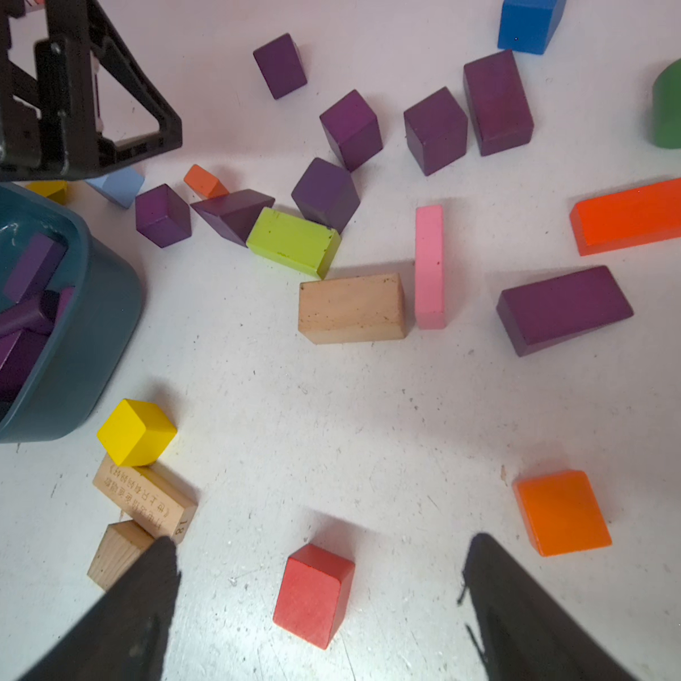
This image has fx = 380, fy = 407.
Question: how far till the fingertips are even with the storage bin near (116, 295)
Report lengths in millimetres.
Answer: 196 mm.

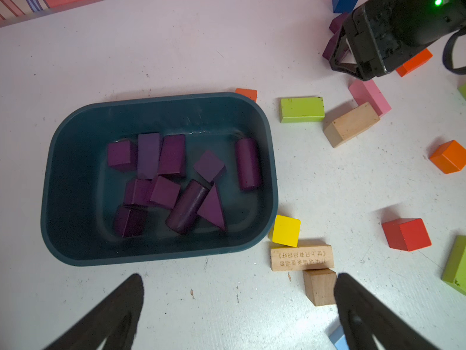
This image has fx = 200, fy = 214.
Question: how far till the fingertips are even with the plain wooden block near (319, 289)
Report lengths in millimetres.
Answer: 77 mm.

